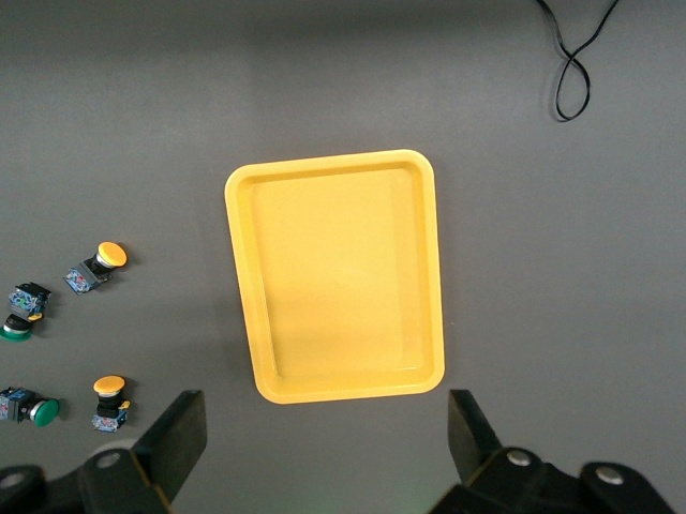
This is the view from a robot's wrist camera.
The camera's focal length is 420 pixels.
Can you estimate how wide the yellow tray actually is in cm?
26 centimetres
